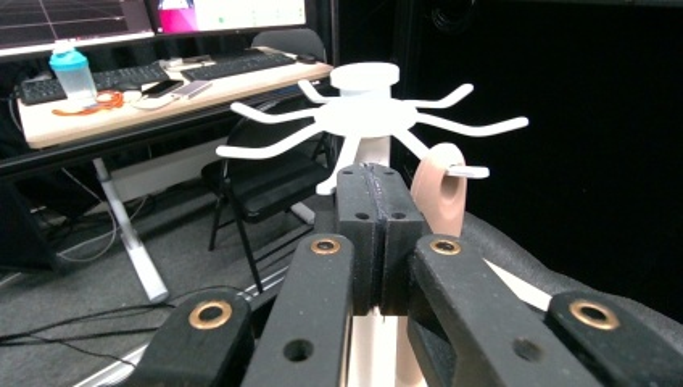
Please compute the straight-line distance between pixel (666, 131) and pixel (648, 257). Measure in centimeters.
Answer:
Roughly 41.7 cm.
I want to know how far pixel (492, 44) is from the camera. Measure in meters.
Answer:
Roughly 1.218 m.
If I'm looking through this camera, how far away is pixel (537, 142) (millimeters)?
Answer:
Roughly 1249 mm.
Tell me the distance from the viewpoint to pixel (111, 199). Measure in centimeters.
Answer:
Roughly 146.1 cm.
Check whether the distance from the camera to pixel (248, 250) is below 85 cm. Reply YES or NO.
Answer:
NO.
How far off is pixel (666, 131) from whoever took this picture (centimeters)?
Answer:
Roughly 96.1 cm.
